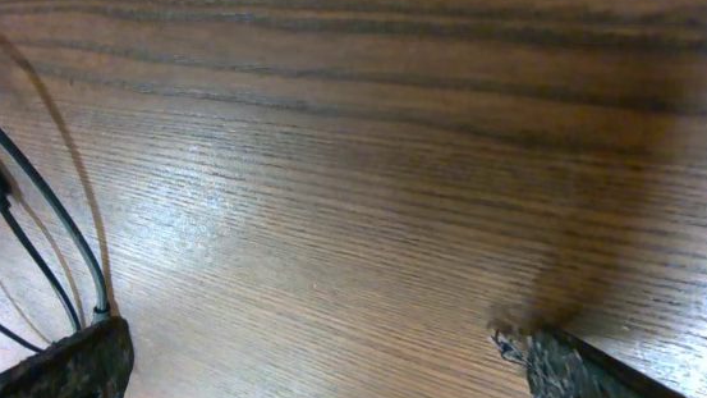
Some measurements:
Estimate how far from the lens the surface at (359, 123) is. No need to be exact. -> 4 in.
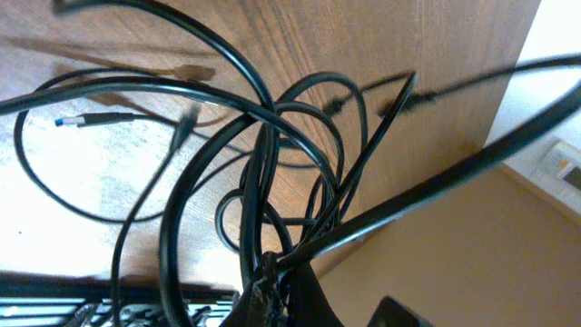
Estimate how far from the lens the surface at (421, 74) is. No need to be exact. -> 17 in.
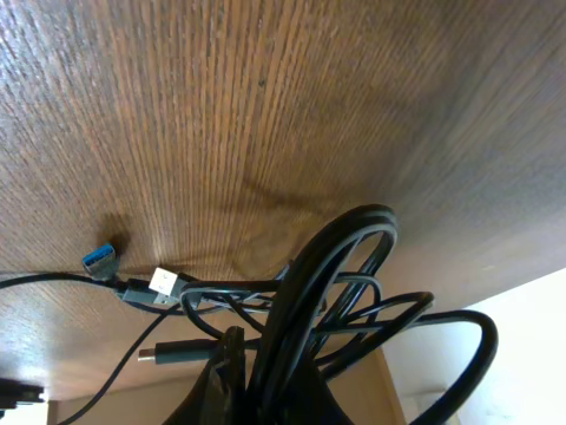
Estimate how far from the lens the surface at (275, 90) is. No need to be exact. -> 4 in.
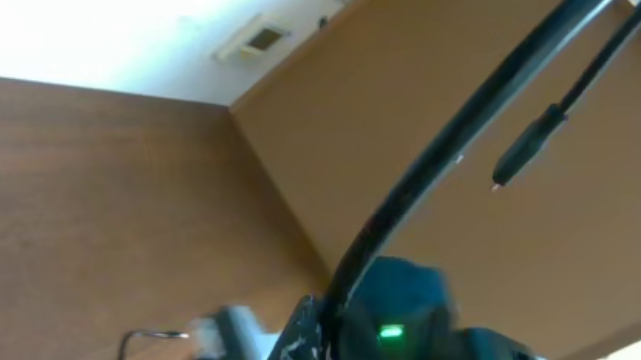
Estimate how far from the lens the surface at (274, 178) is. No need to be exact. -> 46 in.
